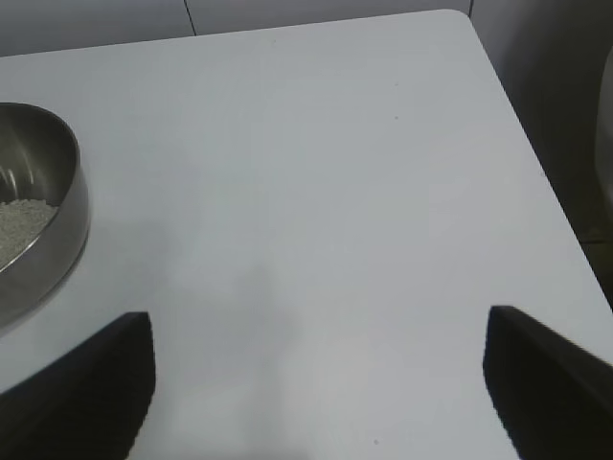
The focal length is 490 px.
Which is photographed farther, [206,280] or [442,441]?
[206,280]

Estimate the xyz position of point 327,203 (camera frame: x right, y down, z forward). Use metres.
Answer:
(0.016, -0.014, 0.440)

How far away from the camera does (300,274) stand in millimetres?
395

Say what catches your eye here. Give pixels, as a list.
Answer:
- bowl [53,200]

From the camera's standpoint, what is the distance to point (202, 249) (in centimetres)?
41.7

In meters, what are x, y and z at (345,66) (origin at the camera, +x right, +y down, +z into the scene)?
(0.041, -0.176, 0.568)

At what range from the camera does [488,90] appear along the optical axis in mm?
529

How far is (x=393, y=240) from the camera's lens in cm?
41.1

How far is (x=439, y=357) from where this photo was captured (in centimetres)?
34.8

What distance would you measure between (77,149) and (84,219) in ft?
0.186

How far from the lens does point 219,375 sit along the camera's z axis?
34.9 cm

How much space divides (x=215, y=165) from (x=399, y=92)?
0.703 ft

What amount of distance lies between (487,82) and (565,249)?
22.3 cm

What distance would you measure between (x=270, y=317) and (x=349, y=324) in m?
0.060

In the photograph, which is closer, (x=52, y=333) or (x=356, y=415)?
(x=356, y=415)

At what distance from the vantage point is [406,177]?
17.90 inches

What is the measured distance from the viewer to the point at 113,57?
0.611 metres

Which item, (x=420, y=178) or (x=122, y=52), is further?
(x=122, y=52)
